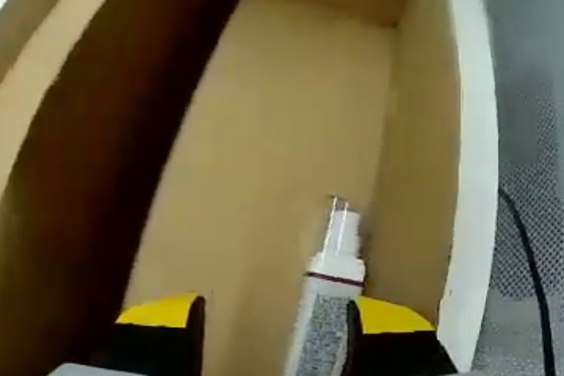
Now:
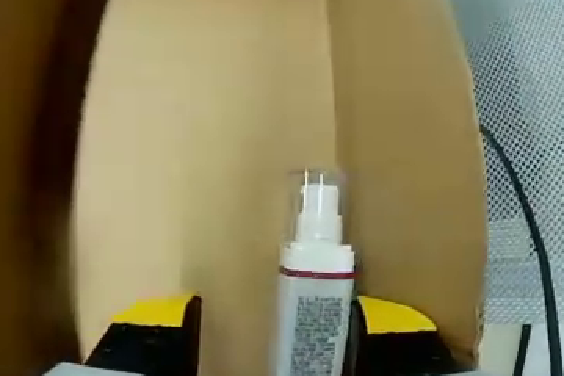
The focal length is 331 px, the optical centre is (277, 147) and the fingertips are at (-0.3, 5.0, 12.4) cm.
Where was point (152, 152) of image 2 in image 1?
[227, 175]
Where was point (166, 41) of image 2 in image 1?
[256, 89]
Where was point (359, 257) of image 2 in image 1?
[369, 270]
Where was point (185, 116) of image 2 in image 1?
[259, 151]
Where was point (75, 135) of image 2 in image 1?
[167, 154]
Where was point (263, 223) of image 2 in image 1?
[300, 237]
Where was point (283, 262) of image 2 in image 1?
[308, 269]
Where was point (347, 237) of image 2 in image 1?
[361, 253]
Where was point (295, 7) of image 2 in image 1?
[364, 76]
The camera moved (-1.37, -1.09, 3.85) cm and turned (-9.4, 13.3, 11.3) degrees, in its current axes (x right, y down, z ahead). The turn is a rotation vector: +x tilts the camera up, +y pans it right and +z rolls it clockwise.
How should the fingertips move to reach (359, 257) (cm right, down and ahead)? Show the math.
In image 1: (369, 270)
Lens distortion: too large to triangulate
Depth: about 13.0 cm
Right of the camera: about 3.4 cm
Down from the camera: about 4.6 cm
From the fingertips = (right, down, depth) - fingertips = (3.4, 4.6, 13.0) - (-0.3, 5.0, 12.4) = (3.7, -0.4, 0.6) cm
Would closing now pinch that exact spot? maybe
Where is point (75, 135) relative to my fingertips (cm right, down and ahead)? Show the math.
In image 1: (167, 154)
Lens distortion: too large to triangulate
Depth: about 13.0 cm
Right of the camera: about -9.1 cm
Down from the camera: about -0.5 cm
From the fingertips = (right, down, depth) - fingertips = (-9.1, -0.5, 13.0) - (-0.3, 5.0, 12.4) = (-8.8, -5.5, 0.6) cm
Would closing now pinch that exact spot? no
